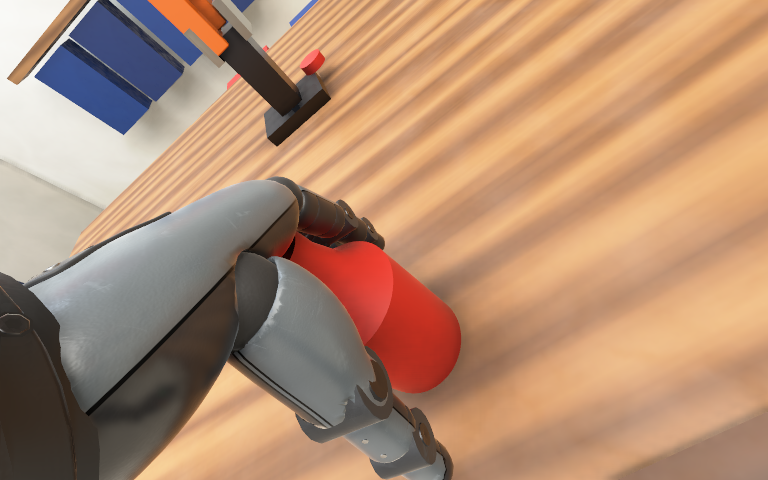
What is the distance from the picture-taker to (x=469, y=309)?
205mm

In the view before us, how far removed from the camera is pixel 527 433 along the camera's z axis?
16.0cm

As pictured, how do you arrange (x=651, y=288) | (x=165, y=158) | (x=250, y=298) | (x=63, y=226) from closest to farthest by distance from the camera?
(x=250, y=298) < (x=651, y=288) < (x=165, y=158) < (x=63, y=226)

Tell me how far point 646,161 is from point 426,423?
0.18 metres

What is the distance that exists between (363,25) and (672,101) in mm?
452

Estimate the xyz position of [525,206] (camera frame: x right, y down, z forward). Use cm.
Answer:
(8.9, -2.1, 21.8)

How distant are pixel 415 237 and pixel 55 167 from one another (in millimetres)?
3664

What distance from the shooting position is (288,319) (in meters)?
0.08

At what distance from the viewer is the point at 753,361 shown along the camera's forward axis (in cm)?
13.1

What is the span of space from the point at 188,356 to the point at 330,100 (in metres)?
0.45

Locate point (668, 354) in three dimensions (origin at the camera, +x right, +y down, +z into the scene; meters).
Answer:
(0.120, 0.048, 0.146)

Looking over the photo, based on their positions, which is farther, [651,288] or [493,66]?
[493,66]

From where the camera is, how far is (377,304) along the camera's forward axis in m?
0.14

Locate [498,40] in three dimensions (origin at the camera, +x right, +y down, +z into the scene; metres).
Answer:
(0.105, -0.184, 0.319)

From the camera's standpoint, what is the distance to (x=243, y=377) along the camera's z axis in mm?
286

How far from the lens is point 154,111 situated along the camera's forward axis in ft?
8.82

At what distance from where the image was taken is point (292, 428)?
23.4cm

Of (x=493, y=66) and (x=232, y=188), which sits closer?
(x=232, y=188)

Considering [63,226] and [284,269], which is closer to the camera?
[284,269]

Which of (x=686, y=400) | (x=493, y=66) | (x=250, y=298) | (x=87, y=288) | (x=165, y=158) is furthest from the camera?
(x=165, y=158)

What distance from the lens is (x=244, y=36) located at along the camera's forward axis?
1.295ft

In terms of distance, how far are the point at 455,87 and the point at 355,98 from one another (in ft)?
0.48

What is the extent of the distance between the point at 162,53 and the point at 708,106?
114.19 inches
